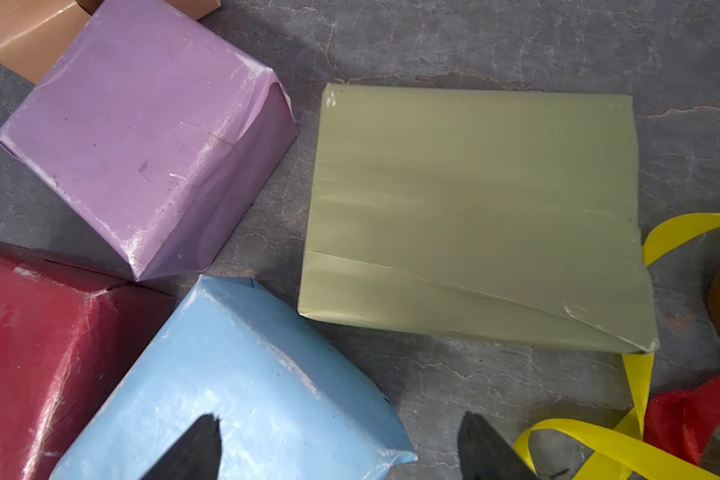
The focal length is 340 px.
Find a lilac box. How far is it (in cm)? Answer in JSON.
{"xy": [155, 130], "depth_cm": 20.2}
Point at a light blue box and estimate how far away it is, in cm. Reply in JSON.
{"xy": [237, 360], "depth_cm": 17.3}
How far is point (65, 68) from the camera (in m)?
0.222
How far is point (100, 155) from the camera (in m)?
0.205
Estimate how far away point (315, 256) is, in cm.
19.3
